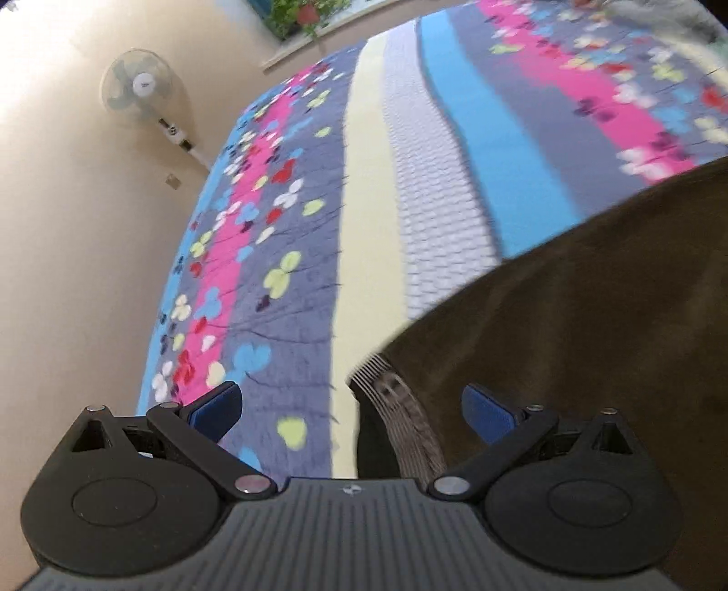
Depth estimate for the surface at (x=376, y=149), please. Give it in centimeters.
52.0
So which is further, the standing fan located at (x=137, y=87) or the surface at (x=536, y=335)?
standing fan located at (x=137, y=87)
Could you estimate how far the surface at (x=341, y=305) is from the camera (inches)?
15.3
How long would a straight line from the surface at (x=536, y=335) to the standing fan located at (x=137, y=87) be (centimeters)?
183.1
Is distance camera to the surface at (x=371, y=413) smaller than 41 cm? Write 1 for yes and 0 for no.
1
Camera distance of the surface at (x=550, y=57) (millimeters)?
450
